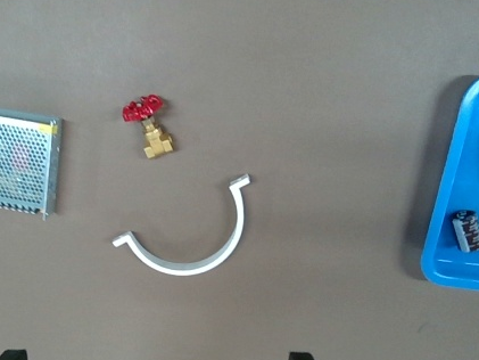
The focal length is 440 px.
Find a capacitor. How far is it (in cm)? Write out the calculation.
Position in the image: (467, 223)
Edge pixels: (462, 211), (473, 251)
Span in pixels = √((473 − 462)² + (251 − 211)²) = 41 px
Real span ≈ 5.2 cm
Distance = focal length × real span ÷ span in pixels = 440 × 5.2 ÷ 41 = 55.8 cm
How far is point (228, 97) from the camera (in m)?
0.55
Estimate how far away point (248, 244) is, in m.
0.60
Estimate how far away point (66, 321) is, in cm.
65.7
